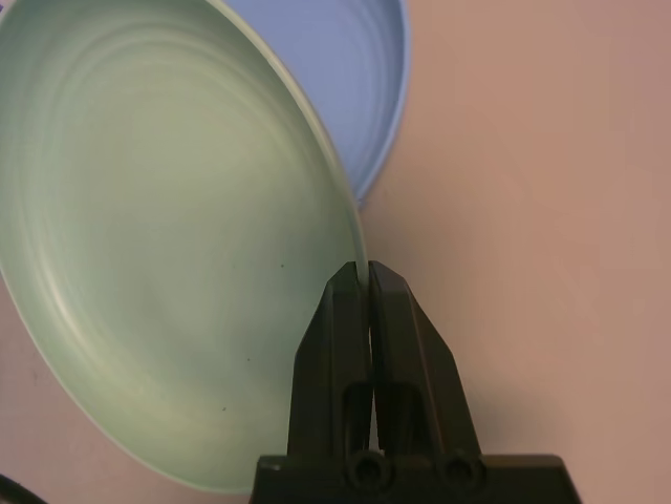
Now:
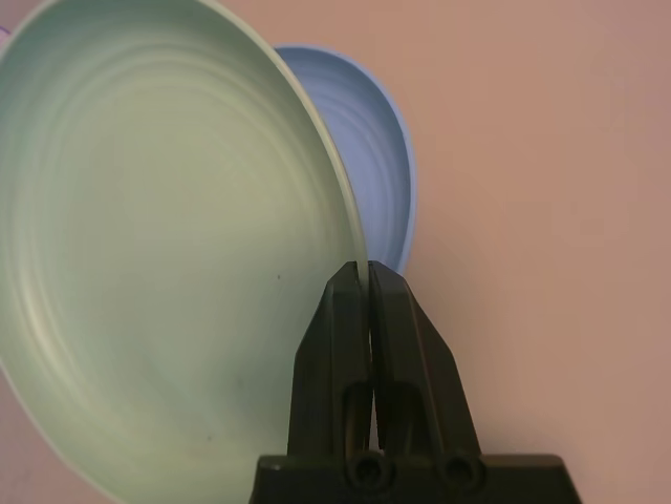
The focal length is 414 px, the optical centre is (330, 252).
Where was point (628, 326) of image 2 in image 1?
[602, 199]
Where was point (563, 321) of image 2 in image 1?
[542, 197]
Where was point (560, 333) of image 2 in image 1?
[538, 208]
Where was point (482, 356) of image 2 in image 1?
[464, 231]
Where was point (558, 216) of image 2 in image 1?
[548, 95]
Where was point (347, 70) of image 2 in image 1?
out of view
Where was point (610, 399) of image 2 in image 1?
[577, 266]
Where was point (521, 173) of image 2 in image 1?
[517, 53]
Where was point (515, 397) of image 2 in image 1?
[491, 267]
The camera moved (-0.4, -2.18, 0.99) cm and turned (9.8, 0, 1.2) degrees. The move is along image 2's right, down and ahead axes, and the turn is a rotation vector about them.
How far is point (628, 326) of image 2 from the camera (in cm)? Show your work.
Match in image 1: (602, 199)
Lens distortion: small
Corrected for the turn = (602, 199) rotated by (-9.8, 0, -1.2) degrees = (599, 264)
Shift in y = 264 - 326 = -62 px
Pixels from centre = 264 - 252 = 12 px
Depth = (focal length * move down - pixels from centre * move ahead) / shift = (414 * (-2.18) - 12 * 0.99) / (-62) = (-902.52 - 11.88) / (-62) = -914.4 / (-62) = 14.7 cm
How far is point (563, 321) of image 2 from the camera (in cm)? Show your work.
Match in image 1: (542, 197)
Lens distortion: small
Corrected for the turn = (542, 197) rotated by (-9.8, 0, -1.2) degrees = (540, 264)
Shift in y = 264 - 321 = -57 px
Pixels from centre = 264 - 252 = 12 px
Depth = (focal length * move down - pixels from centre * move ahead) / shift = (414 * (-2.18) - 12 * 0.99) / (-57) = (-902.52 - 11.88) / (-57) = -914.4 / (-57) = 16.0 cm
